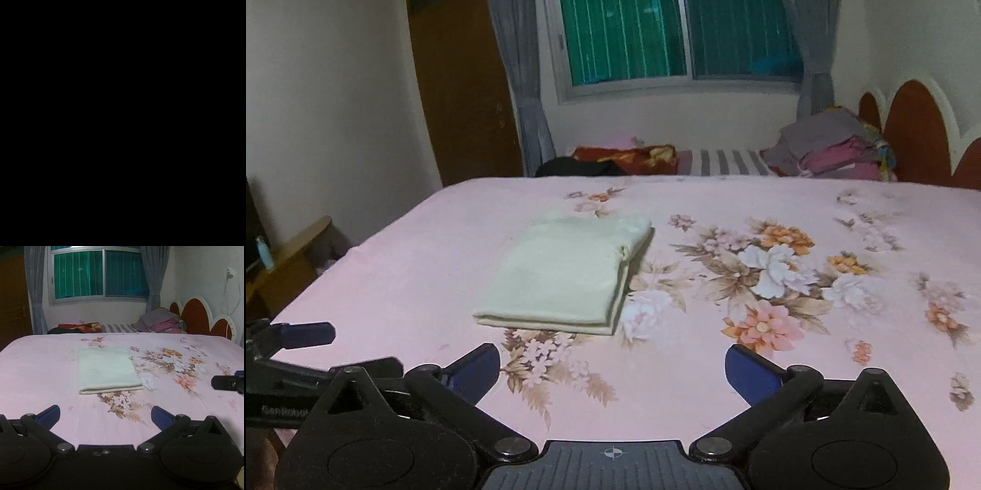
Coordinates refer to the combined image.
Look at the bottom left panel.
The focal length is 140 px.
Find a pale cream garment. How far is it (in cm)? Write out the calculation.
Position in the image: (108, 371)
Opposite edges: (78, 371), (135, 370)
Size in pixels = √((135 − 78)² + (371 − 370)²) = 57 px
True size ≈ 17.7 cm
Distance = focal length × true size / size in pixels = 140 × 17.7 / 57 = 43.5 cm
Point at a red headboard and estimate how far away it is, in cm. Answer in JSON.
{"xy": [196, 319], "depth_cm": 147.7}
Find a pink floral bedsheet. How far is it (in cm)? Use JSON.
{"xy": [25, 377], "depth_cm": 43.1}
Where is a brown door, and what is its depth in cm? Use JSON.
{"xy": [10, 302], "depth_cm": 172.9}
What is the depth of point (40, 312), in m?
1.873
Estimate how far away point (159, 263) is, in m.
1.632
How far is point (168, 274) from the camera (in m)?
1.794
